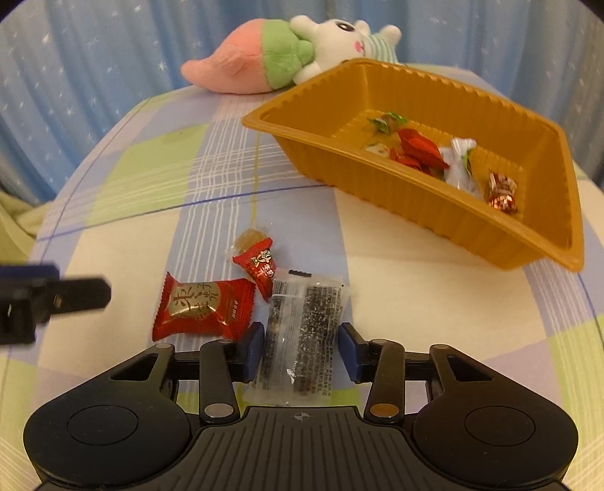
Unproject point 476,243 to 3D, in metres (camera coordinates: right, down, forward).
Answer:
(0.128, -0.013, 0.179)

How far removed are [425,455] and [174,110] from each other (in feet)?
1.850

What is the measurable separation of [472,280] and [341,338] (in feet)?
0.405

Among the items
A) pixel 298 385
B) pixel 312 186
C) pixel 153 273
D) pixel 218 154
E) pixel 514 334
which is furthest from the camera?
pixel 218 154

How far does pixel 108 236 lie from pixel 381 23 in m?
0.711

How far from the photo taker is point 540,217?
6.83 inches

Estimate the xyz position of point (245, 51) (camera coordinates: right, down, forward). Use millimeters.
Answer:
(-80, -299, 316)

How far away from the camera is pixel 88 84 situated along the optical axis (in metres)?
0.496

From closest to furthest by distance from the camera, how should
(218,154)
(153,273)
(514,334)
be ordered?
1. (514,334)
2. (153,273)
3. (218,154)

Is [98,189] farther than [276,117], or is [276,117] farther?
[98,189]

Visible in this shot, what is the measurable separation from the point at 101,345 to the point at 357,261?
0.719ft

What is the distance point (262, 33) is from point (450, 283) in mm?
408

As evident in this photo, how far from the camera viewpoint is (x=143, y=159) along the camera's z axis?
337mm

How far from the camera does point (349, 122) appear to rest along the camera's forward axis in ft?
1.008

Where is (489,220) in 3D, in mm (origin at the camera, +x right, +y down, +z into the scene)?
(106, -23, 133)

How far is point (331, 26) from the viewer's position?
1.040ft

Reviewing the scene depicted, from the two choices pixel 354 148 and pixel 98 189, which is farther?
pixel 98 189

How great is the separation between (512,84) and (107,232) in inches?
40.48

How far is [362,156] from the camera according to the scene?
167 millimetres

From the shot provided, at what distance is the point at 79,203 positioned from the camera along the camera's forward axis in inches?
12.10

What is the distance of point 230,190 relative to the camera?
10.49 inches

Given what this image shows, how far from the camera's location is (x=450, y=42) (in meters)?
0.444

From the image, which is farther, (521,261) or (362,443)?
(521,261)
